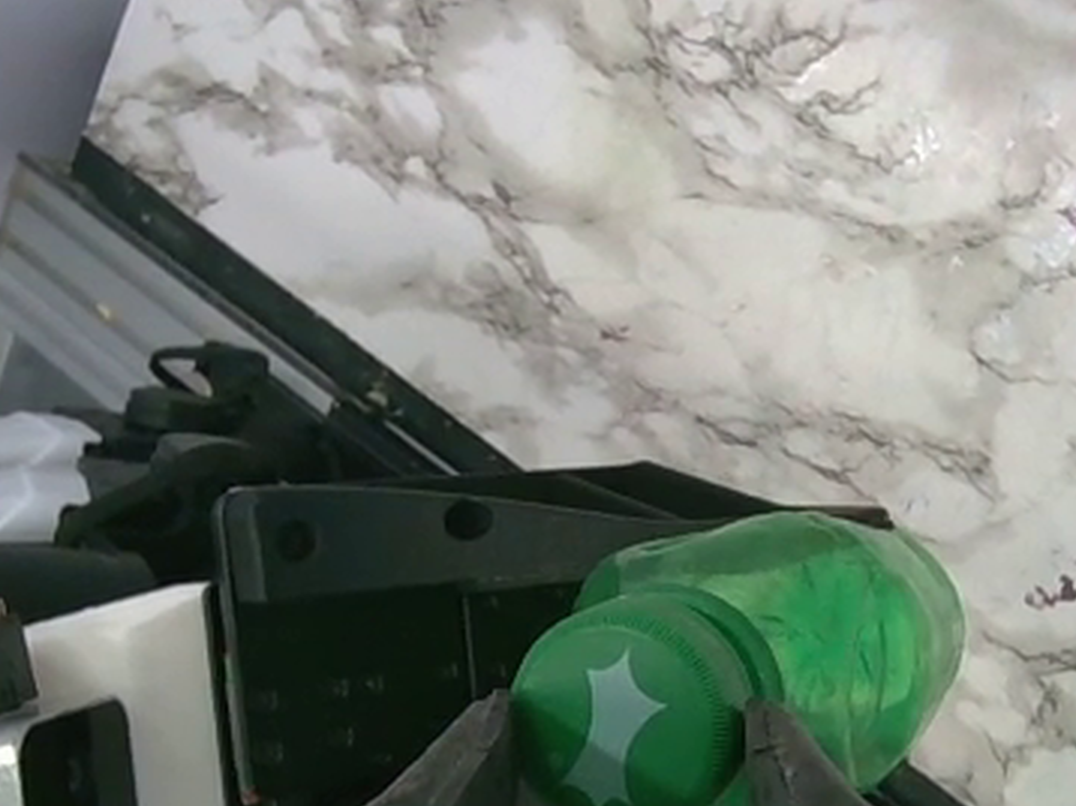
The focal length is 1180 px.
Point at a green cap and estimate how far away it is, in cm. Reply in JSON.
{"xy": [632, 690], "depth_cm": 14.3}
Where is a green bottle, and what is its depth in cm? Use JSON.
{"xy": [819, 615], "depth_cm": 18.6}
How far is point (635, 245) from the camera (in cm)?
51.3
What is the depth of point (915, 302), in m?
0.459
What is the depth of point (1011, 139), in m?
0.438
